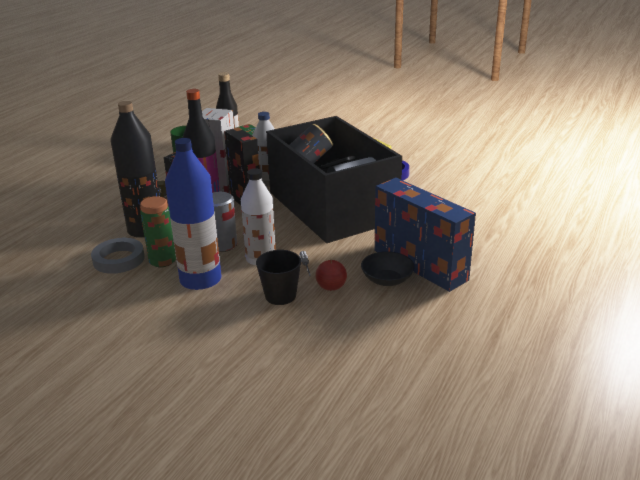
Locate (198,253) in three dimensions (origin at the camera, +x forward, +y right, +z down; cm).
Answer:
(143.0, -24.3, 2.7)

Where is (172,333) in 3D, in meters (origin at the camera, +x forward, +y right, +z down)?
(1.349, -0.278, 0.177)

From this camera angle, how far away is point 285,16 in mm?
3498

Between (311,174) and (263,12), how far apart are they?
2.237m

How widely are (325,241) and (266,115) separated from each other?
39.6 cm

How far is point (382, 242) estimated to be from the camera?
61.25 inches

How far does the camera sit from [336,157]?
74.29 inches

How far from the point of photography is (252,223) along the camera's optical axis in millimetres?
1496

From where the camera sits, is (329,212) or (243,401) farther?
(329,212)

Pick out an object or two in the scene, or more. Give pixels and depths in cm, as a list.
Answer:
- bottle (133, 166): 157.2 cm

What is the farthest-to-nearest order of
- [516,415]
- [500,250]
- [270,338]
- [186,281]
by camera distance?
1. [500,250]
2. [186,281]
3. [270,338]
4. [516,415]

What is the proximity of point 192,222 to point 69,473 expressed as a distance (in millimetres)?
519

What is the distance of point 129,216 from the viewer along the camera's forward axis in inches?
64.61

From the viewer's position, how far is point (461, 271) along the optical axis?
4.738ft

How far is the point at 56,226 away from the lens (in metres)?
1.719

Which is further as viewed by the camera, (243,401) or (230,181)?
(230,181)

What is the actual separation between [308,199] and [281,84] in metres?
1.073

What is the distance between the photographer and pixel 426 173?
1.927m
